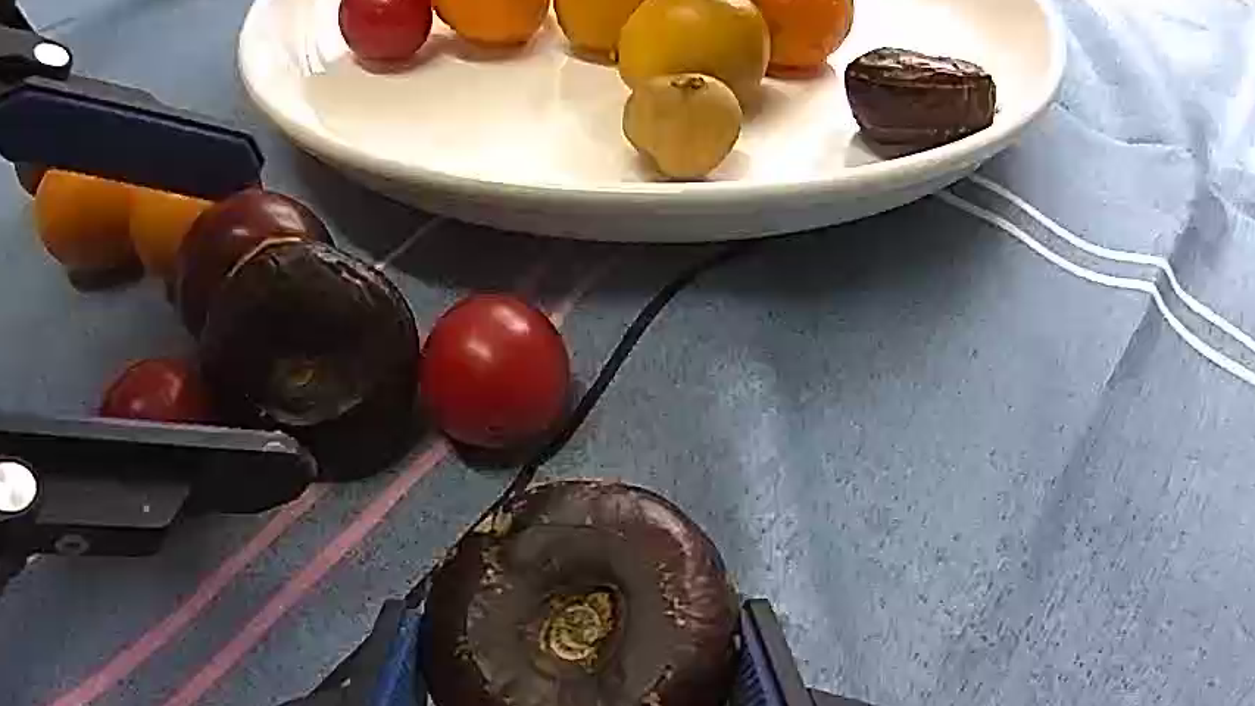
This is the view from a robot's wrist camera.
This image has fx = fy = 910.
If a banner gradually covered the image from the bottom up, which of the dark brown round fruit at x=577, y=639 or the red tomato at x=496, y=380 would be hidden first? the dark brown round fruit
From which side should air be blown at the dark red fruit at x=259, y=214 to move it toward the photo's middle, left or right? left
If I push the dark red fruit at x=259, y=214 from its left side, will it move toward the centre or away from the centre of the photo? toward the centre
If the rule is 'grab the dark brown round fruit at x=577, y=639 unless it is closer to the camera than the red tomato at x=496, y=380', should the dark brown round fruit at x=577, y=639 be grabbed? no
